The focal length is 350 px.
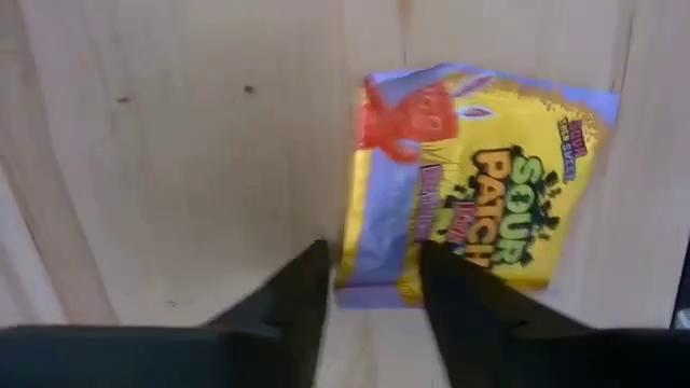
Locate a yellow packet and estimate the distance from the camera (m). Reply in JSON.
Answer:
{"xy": [474, 189], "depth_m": 0.096}

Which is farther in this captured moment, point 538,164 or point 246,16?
point 538,164

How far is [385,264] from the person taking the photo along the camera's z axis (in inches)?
3.94

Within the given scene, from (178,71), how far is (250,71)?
0.015m

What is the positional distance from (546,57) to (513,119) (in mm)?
22

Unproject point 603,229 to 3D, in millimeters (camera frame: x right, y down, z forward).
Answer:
(90, 11, 122)

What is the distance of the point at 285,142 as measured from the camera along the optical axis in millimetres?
86

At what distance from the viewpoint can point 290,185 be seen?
0.090 meters

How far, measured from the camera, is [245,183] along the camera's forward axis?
0.087 meters

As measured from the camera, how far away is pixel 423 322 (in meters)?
0.115

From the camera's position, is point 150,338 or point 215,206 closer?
point 150,338

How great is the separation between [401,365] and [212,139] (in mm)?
96

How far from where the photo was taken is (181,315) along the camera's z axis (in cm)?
9.5

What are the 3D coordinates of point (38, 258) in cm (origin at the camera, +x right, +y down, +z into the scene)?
(-7.3, 1.4, 8.1)

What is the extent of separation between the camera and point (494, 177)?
0.095 metres

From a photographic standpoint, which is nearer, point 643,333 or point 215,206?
point 643,333

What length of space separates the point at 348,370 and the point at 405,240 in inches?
1.96

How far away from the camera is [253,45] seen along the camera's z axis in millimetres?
77
